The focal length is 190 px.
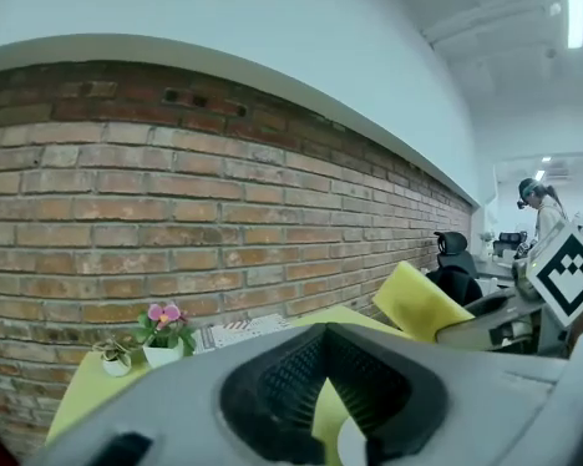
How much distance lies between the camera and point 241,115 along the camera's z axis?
1.583ft

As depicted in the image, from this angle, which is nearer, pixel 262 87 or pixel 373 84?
pixel 262 87

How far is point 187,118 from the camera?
0.418 metres

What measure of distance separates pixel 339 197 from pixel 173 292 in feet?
1.944

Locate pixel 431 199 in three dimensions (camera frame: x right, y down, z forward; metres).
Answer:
(0.986, -0.241, 1.104)

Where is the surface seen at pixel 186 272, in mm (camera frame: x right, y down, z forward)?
(-260, 95, 438)

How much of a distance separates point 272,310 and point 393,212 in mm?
724

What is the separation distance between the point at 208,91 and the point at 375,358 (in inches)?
24.83

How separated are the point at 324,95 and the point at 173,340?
2.251 feet

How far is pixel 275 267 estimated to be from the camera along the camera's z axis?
55.5 centimetres

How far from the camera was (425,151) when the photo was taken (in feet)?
2.522

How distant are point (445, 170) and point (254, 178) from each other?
118.3 cm

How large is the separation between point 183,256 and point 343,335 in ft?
1.481

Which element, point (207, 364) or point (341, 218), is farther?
point (341, 218)

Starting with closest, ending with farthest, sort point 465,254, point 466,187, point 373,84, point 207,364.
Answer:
point 207,364, point 373,84, point 465,254, point 466,187

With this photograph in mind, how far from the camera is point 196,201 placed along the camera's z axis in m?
0.447

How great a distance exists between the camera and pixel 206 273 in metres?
0.462

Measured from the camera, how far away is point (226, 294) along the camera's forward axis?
486 mm

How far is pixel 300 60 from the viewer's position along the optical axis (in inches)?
15.85

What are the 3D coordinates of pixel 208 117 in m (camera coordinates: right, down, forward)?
(-0.226, -0.302, 0.443)

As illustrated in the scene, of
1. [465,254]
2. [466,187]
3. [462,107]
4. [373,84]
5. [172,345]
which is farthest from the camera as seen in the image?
[462,107]

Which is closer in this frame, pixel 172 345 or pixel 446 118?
pixel 172 345

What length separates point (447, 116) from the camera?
3.372 feet
